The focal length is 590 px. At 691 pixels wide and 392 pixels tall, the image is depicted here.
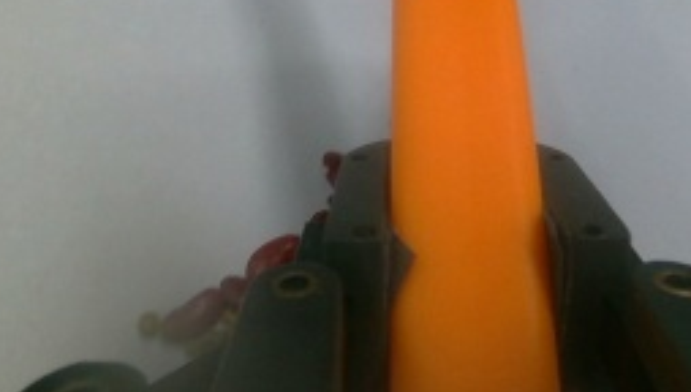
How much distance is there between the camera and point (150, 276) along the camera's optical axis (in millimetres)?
147

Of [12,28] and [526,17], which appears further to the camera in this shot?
[526,17]

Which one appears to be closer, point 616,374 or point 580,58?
point 616,374

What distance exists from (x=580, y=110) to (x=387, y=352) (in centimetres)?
13.3

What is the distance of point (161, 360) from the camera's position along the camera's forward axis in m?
0.139

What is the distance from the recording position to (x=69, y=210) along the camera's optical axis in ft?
0.500

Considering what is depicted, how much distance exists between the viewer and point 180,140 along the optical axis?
16.4cm

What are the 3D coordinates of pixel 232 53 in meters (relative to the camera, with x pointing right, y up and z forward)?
(-0.033, 0.043, 0.179)

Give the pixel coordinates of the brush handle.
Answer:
(461, 77)

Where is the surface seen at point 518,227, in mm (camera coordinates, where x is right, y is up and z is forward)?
(24, -4, 79)

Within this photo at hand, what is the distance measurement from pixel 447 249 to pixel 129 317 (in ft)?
0.300

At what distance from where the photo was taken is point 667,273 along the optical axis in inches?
2.69

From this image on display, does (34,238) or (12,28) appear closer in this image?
(34,238)

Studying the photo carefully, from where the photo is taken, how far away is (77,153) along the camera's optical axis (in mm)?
160

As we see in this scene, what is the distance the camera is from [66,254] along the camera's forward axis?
148 millimetres

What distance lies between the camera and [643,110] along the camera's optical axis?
0.185 meters

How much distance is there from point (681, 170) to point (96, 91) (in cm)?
17.5

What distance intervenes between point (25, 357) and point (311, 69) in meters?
0.103
